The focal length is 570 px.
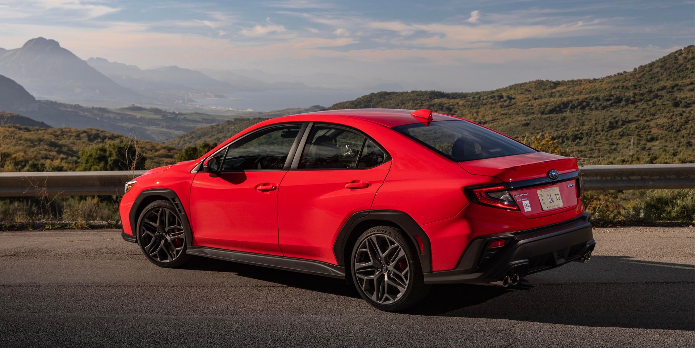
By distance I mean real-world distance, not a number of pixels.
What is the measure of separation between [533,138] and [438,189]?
3116 centimetres

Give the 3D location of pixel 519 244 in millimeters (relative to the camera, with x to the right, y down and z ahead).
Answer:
(1136, 461, 3758)

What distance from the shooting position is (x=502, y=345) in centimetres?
356

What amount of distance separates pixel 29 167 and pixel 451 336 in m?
19.6

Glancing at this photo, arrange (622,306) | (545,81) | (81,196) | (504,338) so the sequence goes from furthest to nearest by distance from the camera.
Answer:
(545,81) → (81,196) → (622,306) → (504,338)

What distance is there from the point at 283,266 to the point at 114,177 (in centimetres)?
511

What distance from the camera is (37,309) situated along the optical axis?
4.41 metres

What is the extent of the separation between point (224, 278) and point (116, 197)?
536cm

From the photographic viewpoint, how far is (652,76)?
63.4 meters

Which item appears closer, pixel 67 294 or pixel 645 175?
pixel 67 294

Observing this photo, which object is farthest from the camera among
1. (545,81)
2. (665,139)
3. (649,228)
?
(545,81)

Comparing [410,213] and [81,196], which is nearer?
[410,213]

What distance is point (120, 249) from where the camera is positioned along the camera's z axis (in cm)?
650

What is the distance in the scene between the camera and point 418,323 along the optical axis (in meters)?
3.99

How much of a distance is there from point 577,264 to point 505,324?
81.9 inches

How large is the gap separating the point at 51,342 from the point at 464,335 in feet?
8.78

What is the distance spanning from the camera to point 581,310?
4258 millimetres

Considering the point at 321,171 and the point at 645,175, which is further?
the point at 645,175

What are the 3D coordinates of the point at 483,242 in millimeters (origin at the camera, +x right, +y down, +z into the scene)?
(891, 447, 3740)

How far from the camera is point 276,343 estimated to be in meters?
3.62

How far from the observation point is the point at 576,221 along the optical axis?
429 centimetres

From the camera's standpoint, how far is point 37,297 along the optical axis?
15.5ft

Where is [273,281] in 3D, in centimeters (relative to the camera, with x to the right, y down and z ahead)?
(-68, 98, 524)
